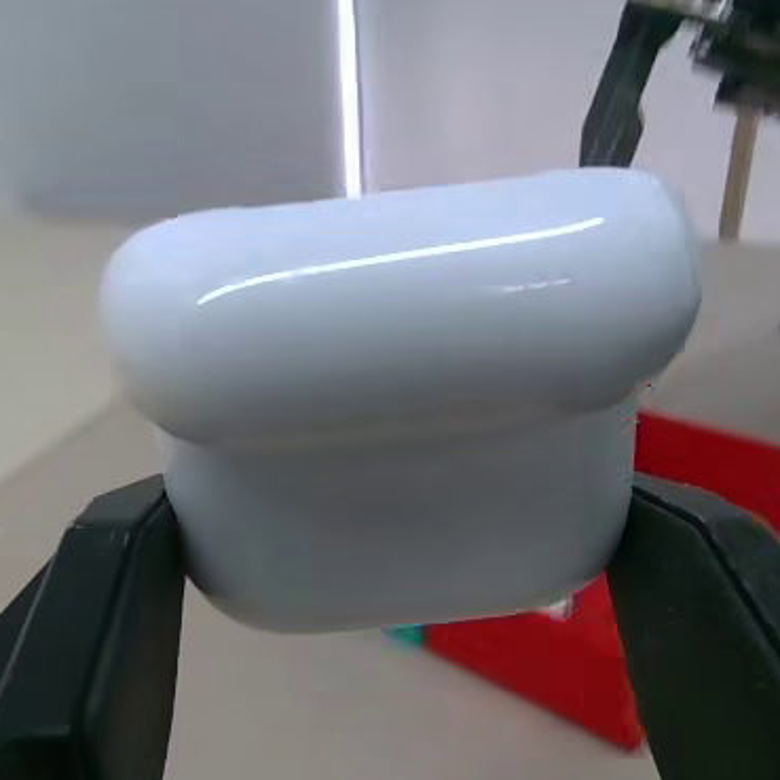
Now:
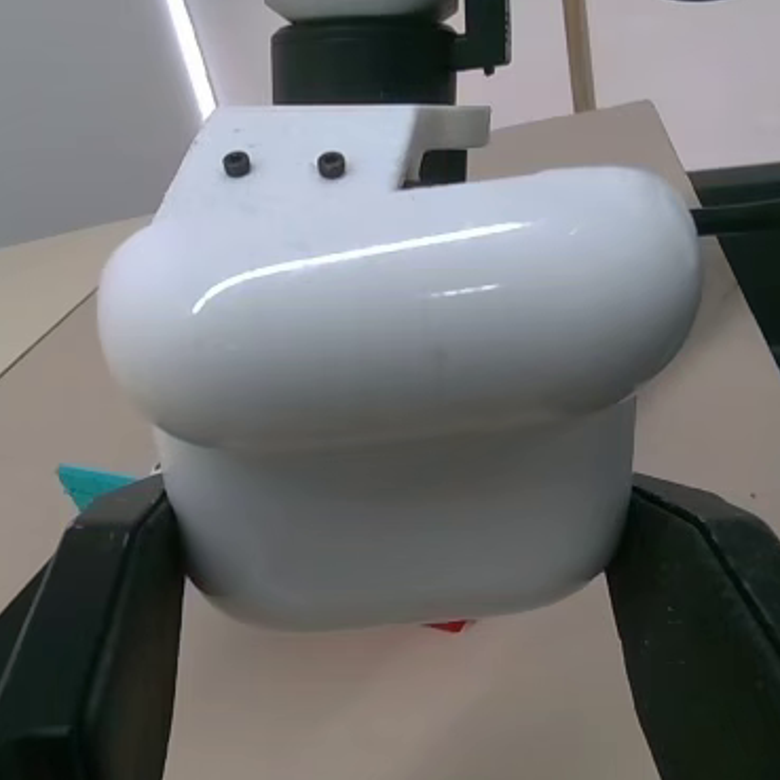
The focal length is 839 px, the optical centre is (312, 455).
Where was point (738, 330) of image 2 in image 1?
out of view
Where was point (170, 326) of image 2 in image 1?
moved
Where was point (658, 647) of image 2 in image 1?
on the gripper
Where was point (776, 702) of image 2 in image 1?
on the gripper
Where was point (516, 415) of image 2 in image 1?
on the gripper
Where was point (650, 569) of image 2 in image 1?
on the gripper
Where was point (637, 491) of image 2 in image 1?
on the gripper
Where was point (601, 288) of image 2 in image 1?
moved
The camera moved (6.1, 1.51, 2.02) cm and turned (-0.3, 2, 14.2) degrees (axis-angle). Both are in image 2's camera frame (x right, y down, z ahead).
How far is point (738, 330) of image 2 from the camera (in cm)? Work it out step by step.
Match in image 1: out of view, so can't triangulate
Depth: about 29.6 cm
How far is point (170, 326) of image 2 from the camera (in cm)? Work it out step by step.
Match in image 1: it moved, so can't triangulate
Depth: about 6.8 cm
